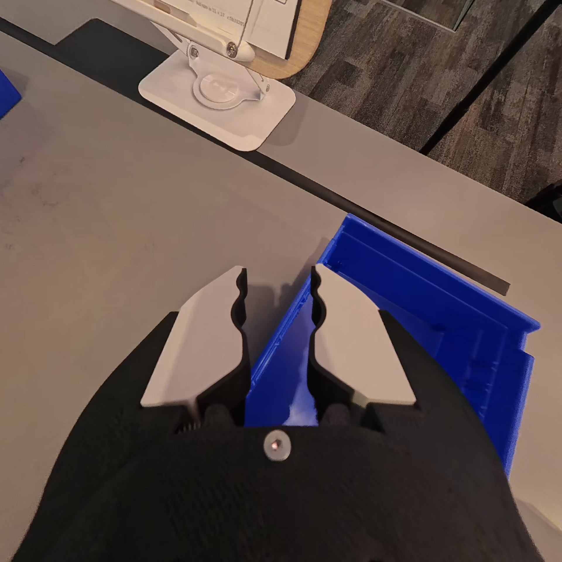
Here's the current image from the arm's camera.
- greater camera distance (the point at (243, 241), the point at (411, 163)): point at (411, 163)
- camera depth of the point at (529, 297) (m): 0.350
- depth to the point at (378, 36) (m): 1.668
- camera range to the point at (350, 43) (m): 1.613
- the point at (22, 319) depth value (m): 0.274
